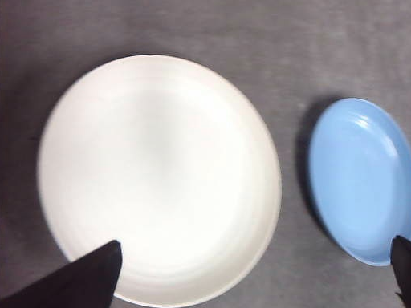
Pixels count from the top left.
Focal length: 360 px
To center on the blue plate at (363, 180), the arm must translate right.
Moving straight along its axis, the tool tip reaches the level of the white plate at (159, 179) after 18.1 centimeters.
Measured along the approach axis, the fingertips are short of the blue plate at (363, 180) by 31.1 centimeters.
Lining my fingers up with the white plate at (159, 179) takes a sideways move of 8.5 centimeters to the left.
